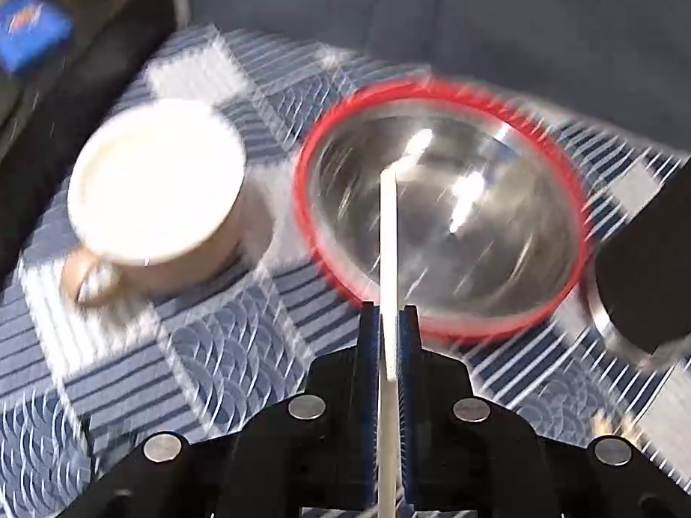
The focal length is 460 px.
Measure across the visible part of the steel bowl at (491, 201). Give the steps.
Actual span ≈ 17.6 cm
Opposite edges: (307, 140), (579, 275)
Span in the image = √((579 - 307)² + (275 - 140)²) = 304 px
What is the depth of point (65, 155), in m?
0.27
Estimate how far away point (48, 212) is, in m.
0.26
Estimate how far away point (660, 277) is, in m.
0.24
